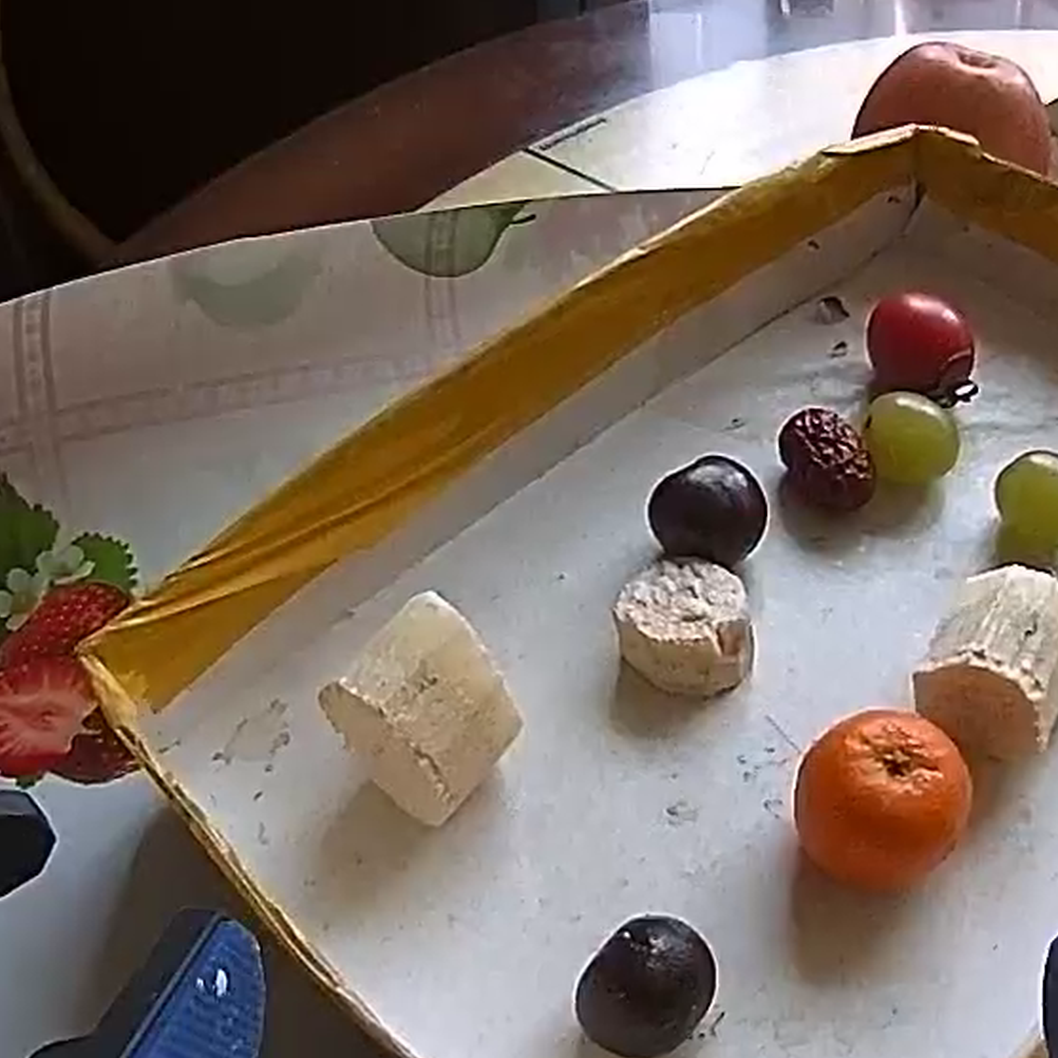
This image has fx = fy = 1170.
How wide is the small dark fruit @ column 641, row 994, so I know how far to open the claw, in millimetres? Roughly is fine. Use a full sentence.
The small dark fruit @ column 641, row 994 is roughly 22 millimeters across.
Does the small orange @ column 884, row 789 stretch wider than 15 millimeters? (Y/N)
Y
